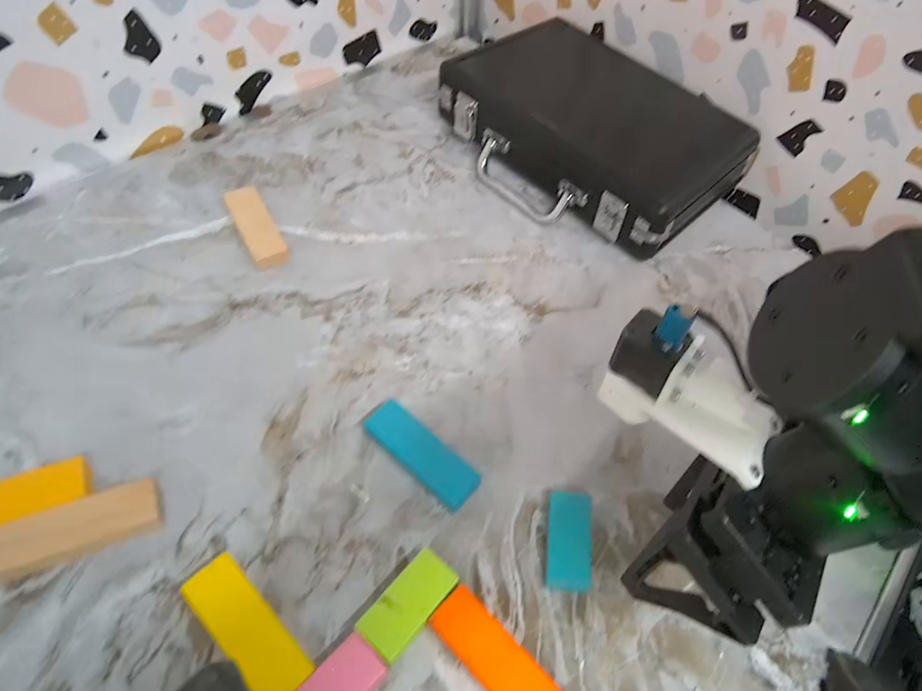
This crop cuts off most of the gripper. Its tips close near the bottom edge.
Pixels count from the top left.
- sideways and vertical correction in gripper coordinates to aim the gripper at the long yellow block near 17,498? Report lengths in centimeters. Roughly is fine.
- The sideways and vertical offset from the gripper's axis to the long yellow block near 17,498 is 31 centimeters to the left and 14 centimeters down.
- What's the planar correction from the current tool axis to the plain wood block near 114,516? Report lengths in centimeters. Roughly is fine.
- The sideways and vertical offset from the gripper's axis to the plain wood block near 114,516 is 26 centimeters to the left and 15 centimeters down.
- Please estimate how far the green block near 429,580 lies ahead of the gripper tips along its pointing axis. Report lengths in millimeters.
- I'd say 200 millimeters.
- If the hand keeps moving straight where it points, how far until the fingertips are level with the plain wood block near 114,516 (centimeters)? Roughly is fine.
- It's 21 centimeters.
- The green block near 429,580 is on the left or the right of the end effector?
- Confirmed: left.
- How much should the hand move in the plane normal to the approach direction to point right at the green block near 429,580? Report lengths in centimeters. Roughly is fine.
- In the gripper frame, pointing the fingers straight at the green block near 429,580 calls for a shift of 6 centimeters to the left and 19 centimeters down.
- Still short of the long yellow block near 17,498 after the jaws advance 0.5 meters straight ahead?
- No.
